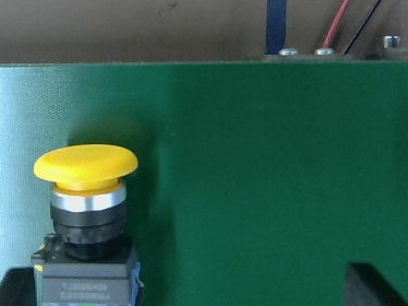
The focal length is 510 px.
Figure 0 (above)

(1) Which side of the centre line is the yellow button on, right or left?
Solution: left
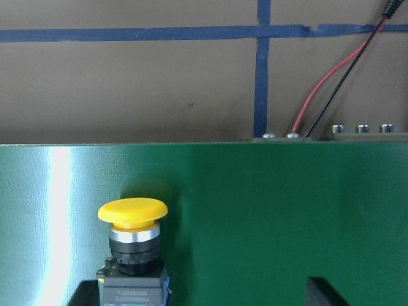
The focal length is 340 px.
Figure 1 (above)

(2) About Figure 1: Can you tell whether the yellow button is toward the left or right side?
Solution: left
